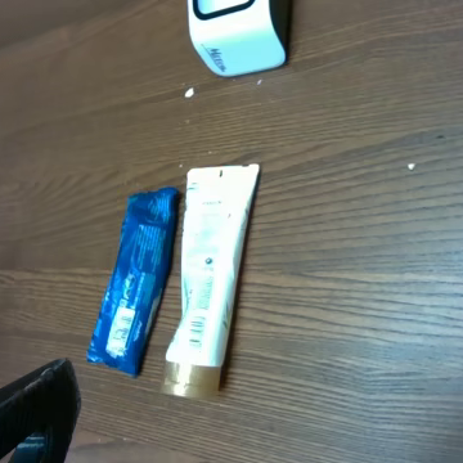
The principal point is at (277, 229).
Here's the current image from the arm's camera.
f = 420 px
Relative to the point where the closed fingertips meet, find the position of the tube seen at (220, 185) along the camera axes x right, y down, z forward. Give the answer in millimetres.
(-55, -77, 310)
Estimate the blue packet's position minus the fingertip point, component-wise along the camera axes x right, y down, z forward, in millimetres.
(-135, 22, 298)
